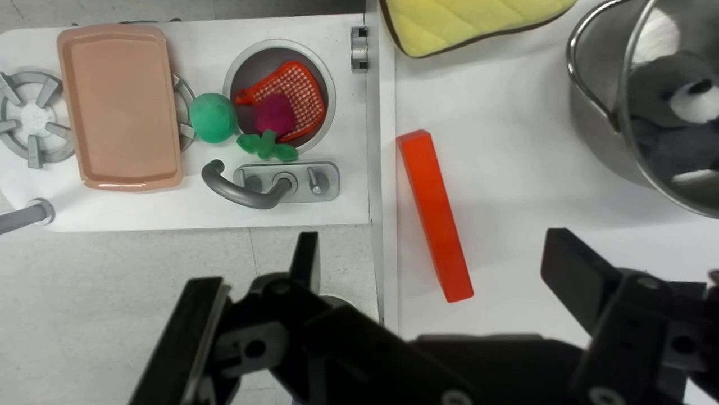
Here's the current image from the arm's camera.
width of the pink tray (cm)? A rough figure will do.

15 centimeters

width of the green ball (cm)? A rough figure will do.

6 centimeters

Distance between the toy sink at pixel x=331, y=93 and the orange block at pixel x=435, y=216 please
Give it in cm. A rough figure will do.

42 centimeters

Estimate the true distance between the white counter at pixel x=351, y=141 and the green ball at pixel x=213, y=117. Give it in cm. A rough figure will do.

19 centimeters

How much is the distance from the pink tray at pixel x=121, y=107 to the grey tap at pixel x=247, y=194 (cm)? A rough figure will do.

26 centimeters

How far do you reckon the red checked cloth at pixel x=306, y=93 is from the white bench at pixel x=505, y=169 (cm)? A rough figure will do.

44 centimeters

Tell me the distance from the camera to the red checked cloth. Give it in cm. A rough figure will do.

62 centimeters

